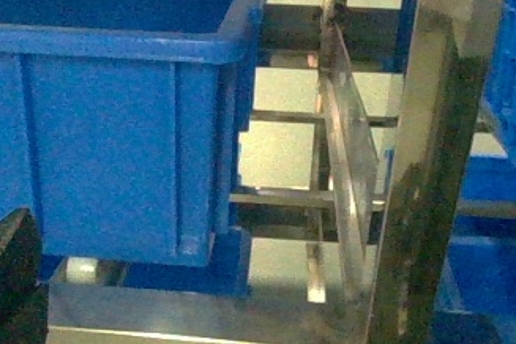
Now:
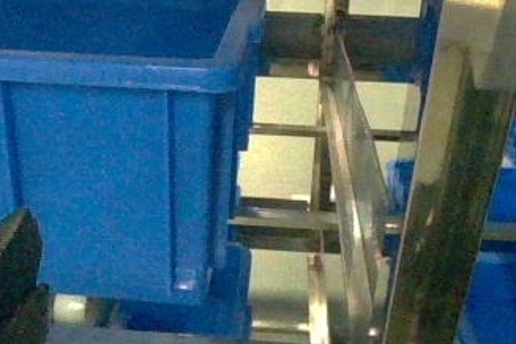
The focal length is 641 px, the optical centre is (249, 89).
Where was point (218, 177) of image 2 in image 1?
[221, 147]
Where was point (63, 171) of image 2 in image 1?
[77, 139]
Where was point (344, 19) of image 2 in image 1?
[343, 11]
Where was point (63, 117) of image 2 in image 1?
[77, 88]
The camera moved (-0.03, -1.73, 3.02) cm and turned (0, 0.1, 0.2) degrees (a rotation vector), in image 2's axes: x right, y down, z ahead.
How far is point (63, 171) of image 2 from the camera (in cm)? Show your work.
Same point in image 1: (77, 139)
Lens distortion: small
Without the rotation = (77, 139) rotated by (0, -0.1, -0.2) degrees = (76, 140)
Parallax in y = 140 - 171 = -31 px
Pixels from centre = 140 - 89 = 51 px
Depth = (focal length * move down - pixels from centre * move ahead) / parallax = (641 * (-1.73) - 51 * 3.02) / (-31) = (-1108.93 - 154.02) / (-31) = -1262.95 / (-31) = 40.7 cm
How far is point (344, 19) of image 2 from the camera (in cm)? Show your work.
Same point in image 1: (343, 11)
Lens distortion: small
Without the rotation = (343, 11) rotated by (0, -0.1, -0.2) degrees = (342, 11)
Parallax in y = 11 - 19 = -8 px, too small to triangulate
Estimated depth ≈ 104.6 cm
